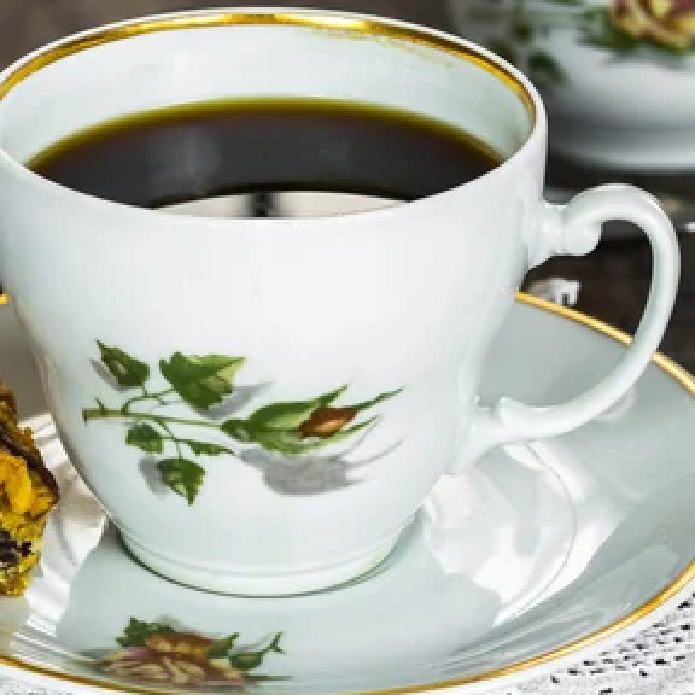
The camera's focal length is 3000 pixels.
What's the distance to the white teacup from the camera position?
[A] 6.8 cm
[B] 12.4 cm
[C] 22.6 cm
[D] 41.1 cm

[D]

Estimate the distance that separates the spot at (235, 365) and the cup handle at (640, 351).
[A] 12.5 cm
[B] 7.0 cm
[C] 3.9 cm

[B]

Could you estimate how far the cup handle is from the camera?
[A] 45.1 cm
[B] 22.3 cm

[A]

